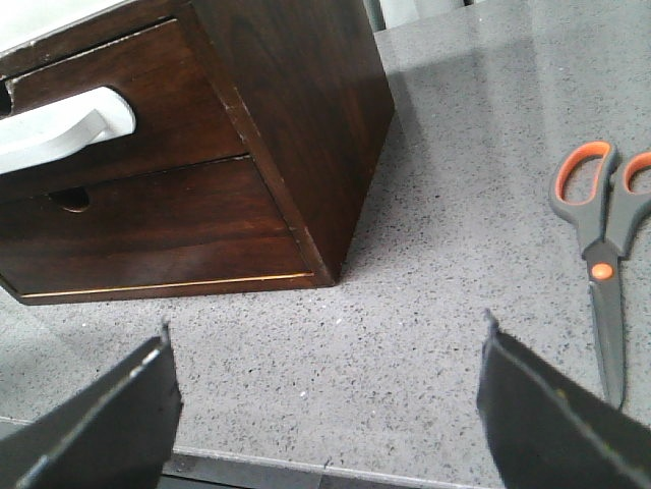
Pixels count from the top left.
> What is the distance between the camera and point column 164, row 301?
around 419 mm
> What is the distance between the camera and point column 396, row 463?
around 245 mm
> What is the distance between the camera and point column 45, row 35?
around 276 mm
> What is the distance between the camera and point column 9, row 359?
around 449 mm
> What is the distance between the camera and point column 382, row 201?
around 415 mm
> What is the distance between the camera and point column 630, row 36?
around 461 mm
